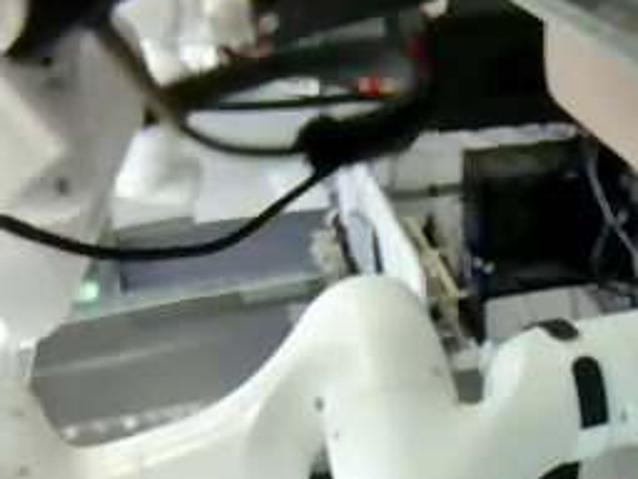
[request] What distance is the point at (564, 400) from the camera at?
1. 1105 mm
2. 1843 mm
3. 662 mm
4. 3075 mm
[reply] 3.
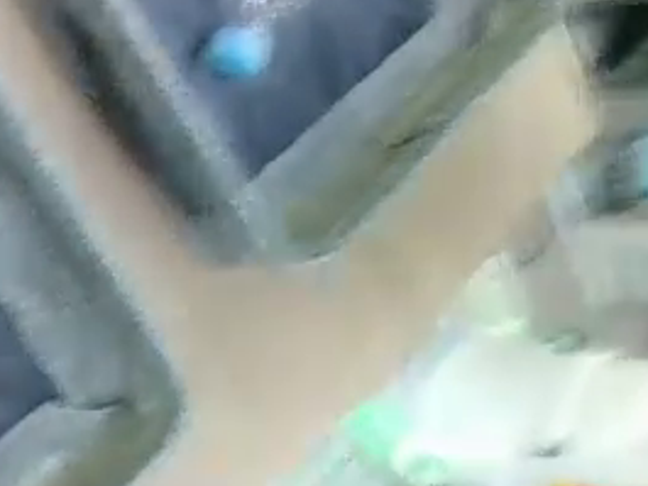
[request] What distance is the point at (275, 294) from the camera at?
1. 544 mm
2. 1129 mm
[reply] 1.
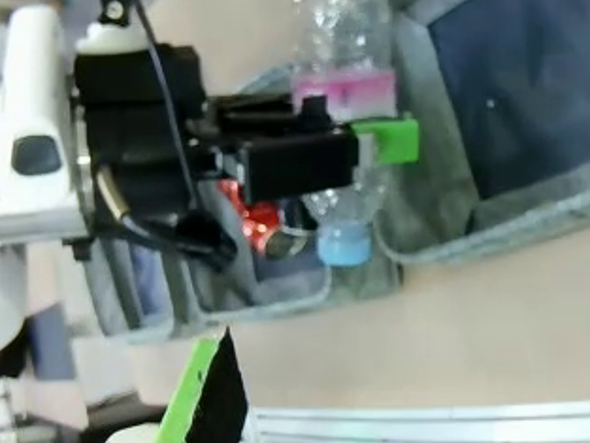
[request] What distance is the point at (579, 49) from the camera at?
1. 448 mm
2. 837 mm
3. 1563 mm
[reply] 1.
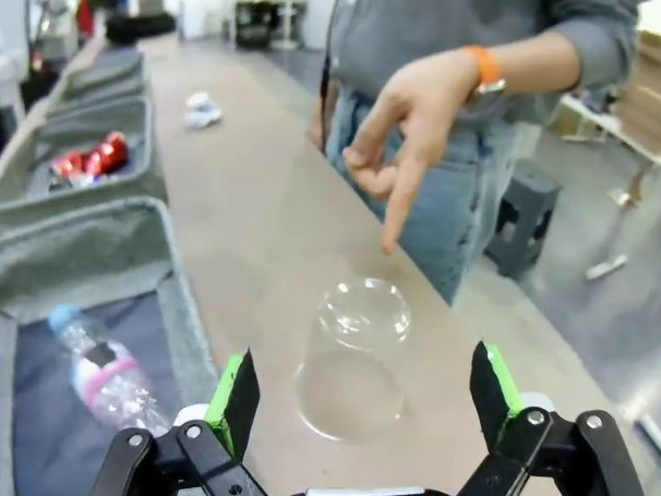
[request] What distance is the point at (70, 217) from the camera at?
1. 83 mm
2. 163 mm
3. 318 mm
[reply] 3.
